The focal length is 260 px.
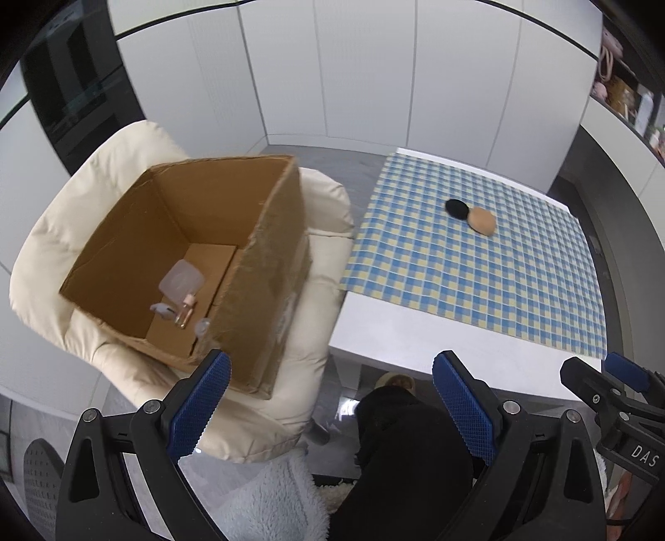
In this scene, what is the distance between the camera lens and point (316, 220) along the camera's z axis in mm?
487

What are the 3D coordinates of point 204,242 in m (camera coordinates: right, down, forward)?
(-0.274, -0.084, 0.500)

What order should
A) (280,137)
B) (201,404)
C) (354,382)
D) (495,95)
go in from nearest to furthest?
(201,404) → (354,382) → (495,95) → (280,137)

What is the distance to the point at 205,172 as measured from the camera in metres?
0.339

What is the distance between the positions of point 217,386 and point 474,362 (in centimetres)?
34.4

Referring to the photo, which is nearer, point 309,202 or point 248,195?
point 248,195

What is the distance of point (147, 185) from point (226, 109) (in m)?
1.010

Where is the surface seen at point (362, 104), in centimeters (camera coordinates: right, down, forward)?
(16.2, -91.8, 108.8)

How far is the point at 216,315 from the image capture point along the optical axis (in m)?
0.184

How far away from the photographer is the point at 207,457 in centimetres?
61.3

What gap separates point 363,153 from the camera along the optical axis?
134.4 centimetres

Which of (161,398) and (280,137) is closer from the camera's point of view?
(161,398)

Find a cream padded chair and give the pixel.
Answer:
[62, 216]

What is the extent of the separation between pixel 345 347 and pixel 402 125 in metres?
1.250

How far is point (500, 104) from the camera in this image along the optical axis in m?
0.786

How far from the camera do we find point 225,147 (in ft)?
3.747

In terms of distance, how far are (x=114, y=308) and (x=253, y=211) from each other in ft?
0.984

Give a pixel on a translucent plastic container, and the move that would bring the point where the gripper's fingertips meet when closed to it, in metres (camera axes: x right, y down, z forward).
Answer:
[181, 283], offset (-0.281, -0.032, 0.292)

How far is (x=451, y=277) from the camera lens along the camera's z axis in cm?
38.6
